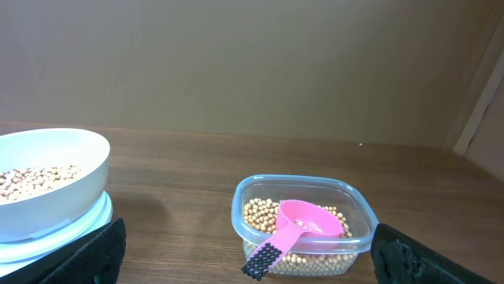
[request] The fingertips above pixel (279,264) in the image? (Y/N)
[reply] Y
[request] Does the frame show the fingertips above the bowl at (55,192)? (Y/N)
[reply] N
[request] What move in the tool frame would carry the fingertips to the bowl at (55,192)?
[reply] left by 18.6 centimeters, down by 7.3 centimeters and forward by 12.6 centimeters
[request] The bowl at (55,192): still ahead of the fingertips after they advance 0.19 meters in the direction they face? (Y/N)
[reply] N
